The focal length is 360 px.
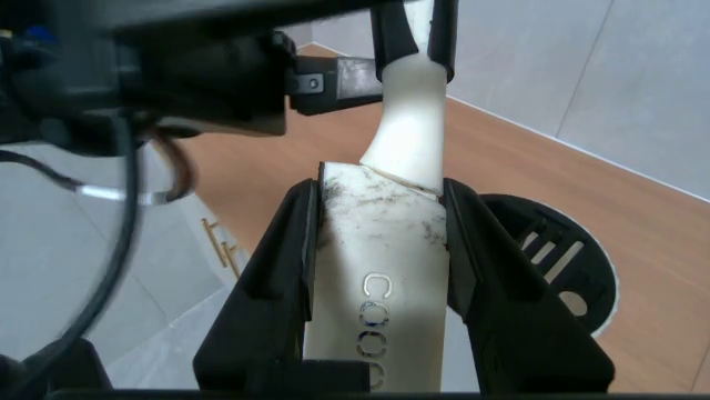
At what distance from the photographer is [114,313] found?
44.39 inches

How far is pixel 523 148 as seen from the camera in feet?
2.356

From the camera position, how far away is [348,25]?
99.1 cm

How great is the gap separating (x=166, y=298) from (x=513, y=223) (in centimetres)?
125.0

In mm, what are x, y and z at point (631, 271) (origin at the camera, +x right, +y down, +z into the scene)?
(389, 102, 502)

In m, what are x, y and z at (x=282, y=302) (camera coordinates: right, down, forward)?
(-0.015, 0.023, 0.079)

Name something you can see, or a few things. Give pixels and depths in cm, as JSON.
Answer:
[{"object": "white spatula", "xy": [411, 111], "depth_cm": 12.0}]

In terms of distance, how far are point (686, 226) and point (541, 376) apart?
0.692 m

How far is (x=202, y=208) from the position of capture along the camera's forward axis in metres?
0.657

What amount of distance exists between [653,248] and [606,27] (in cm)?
35.4

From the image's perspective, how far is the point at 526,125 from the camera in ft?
2.522

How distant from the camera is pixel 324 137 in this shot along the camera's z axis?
0.770 metres

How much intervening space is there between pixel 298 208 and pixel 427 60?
65mm

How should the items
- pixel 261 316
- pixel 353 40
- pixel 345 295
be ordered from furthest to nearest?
pixel 353 40
pixel 345 295
pixel 261 316

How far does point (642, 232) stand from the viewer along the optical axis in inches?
21.75

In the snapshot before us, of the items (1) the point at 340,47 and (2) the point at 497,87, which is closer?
(2) the point at 497,87

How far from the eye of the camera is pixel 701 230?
0.551m

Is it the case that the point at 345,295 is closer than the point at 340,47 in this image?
Yes
